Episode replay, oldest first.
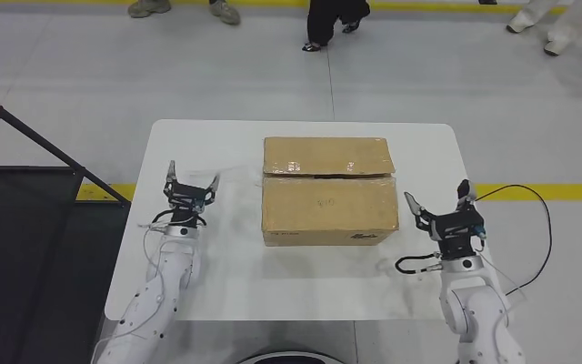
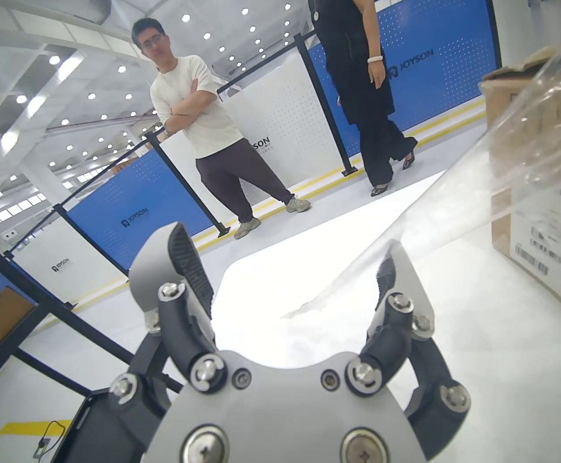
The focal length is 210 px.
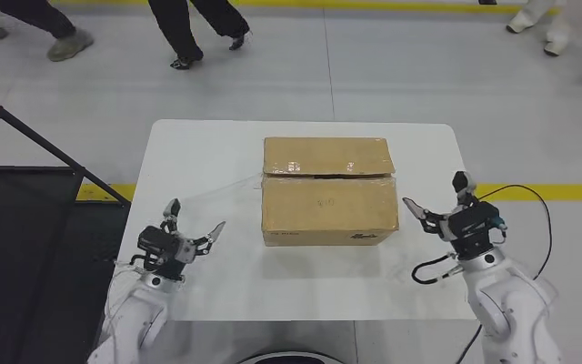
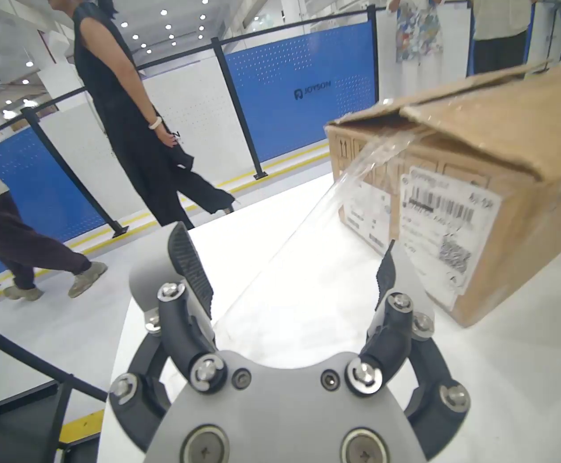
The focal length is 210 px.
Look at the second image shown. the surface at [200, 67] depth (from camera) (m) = 1.23
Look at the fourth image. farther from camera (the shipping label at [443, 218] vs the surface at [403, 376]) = surface at [403, 376]
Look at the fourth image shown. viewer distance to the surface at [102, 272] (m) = 1.67
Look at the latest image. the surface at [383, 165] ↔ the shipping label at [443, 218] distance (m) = 0.08
